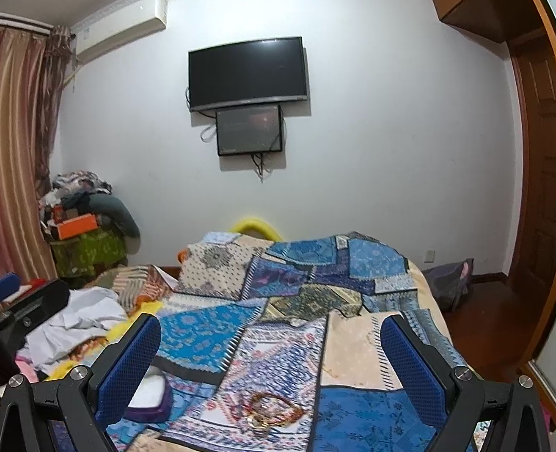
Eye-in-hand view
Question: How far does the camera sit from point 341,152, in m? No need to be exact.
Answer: 1.5 meters from the camera.

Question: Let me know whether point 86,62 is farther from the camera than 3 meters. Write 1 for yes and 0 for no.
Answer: 0

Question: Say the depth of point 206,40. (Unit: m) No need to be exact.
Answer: It's 1.4 meters away.

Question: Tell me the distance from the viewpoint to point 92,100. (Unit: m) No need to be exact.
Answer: It's 1.5 meters away.

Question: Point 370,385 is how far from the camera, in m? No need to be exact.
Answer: I'd say 0.3 meters.

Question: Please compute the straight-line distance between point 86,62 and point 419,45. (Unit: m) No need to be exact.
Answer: Estimated: 2.6 meters.

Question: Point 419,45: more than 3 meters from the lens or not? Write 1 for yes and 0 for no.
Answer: 0

